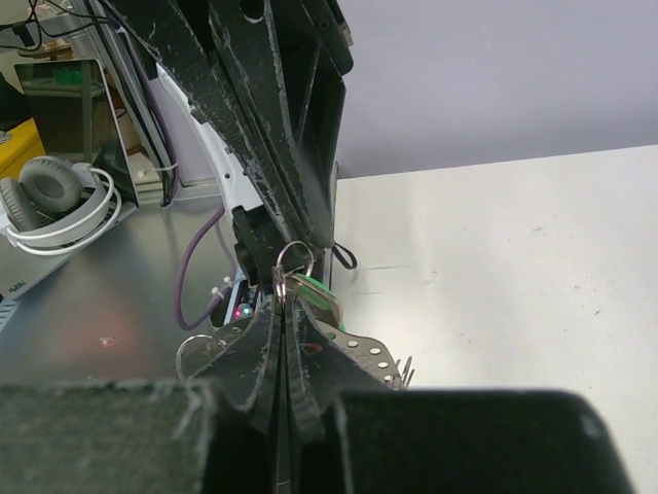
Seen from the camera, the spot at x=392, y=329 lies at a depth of 48cm.
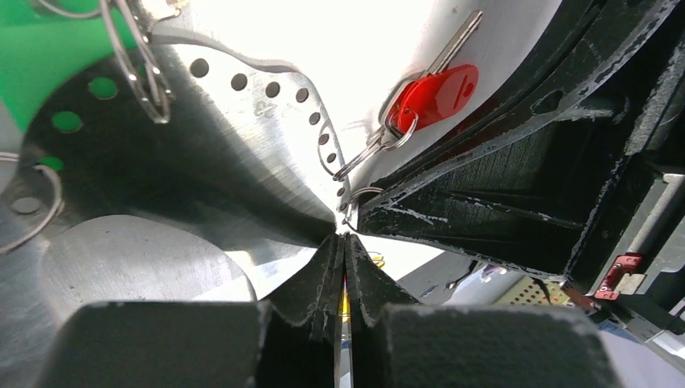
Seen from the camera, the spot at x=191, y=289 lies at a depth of 12cm.
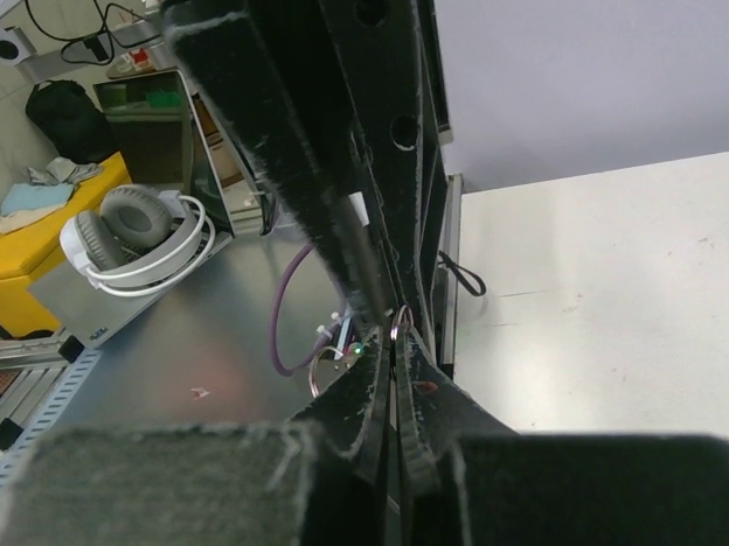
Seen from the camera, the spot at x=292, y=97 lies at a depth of 13cm.
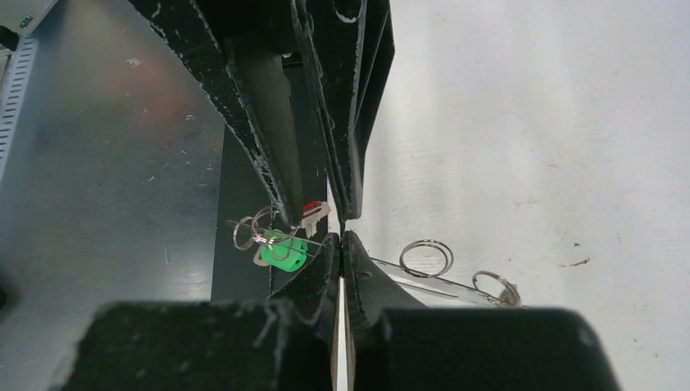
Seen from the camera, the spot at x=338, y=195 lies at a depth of 13cm.
